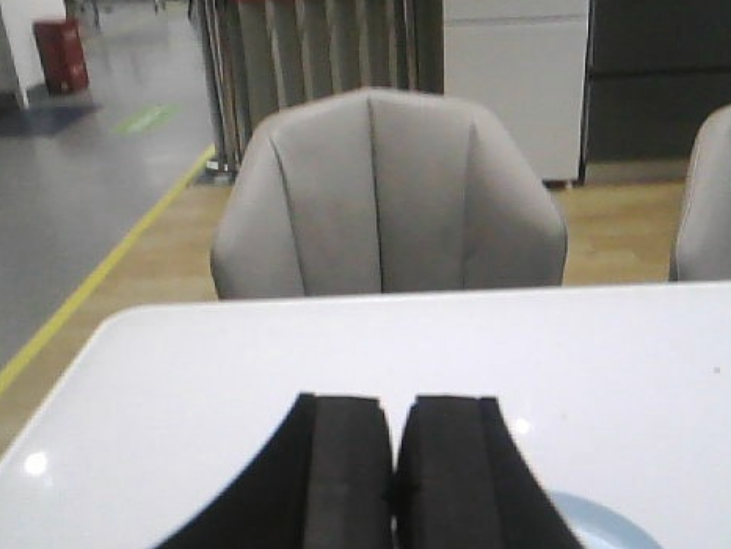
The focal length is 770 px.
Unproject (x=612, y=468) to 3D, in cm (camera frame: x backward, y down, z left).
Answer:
(-59.9, 15.2, -19.4)

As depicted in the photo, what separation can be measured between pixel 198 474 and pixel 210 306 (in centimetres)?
31.8

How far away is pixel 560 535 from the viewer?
0.270 ft

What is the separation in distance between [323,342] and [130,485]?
0.26m

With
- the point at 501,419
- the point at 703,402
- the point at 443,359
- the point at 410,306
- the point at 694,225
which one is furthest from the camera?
the point at 694,225

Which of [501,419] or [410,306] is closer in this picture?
[501,419]

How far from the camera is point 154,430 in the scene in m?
0.70

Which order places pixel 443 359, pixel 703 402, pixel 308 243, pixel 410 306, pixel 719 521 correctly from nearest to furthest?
pixel 719 521, pixel 703 402, pixel 443 359, pixel 410 306, pixel 308 243

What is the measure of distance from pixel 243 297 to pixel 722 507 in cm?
67.4

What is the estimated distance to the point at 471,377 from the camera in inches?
28.93

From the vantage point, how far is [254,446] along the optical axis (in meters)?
0.67

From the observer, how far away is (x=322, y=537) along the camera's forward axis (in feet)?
0.27

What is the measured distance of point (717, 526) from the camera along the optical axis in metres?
0.53

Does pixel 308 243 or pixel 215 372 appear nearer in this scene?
pixel 215 372

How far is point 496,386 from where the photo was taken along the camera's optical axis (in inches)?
28.22

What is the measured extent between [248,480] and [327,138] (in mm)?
1048

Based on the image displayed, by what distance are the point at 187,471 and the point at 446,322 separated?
327 mm

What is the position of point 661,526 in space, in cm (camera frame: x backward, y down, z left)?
(-53.9, 17.8, -20.9)

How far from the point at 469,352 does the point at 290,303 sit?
24.2cm

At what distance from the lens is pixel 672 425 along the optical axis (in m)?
0.64

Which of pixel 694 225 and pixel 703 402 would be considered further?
pixel 694 225

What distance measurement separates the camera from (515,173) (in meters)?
1.08

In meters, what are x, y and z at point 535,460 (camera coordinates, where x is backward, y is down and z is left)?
(-0.616, 0.150, -0.137)
